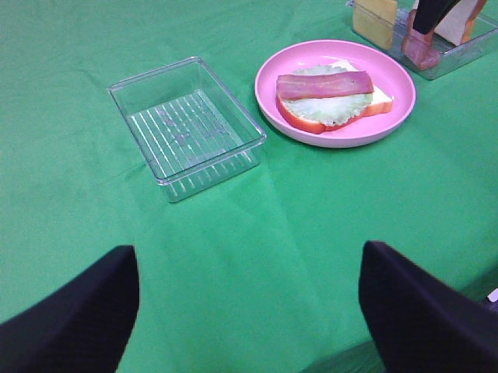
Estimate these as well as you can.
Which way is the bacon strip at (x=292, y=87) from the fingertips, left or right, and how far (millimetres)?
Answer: Right 67 mm.
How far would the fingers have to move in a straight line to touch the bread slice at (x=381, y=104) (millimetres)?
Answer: 439 mm.
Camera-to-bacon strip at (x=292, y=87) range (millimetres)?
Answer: 513 mm.
